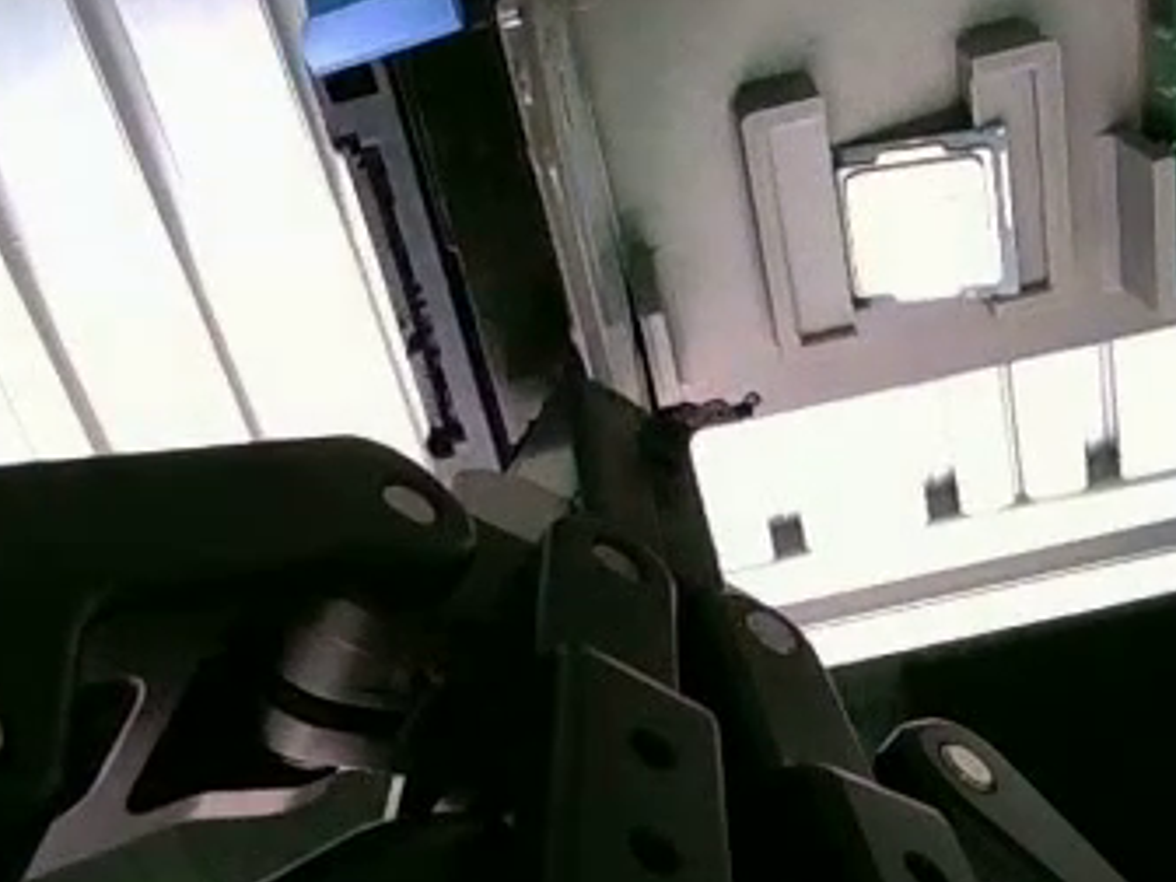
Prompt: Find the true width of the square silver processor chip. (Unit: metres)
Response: about 0.034 m

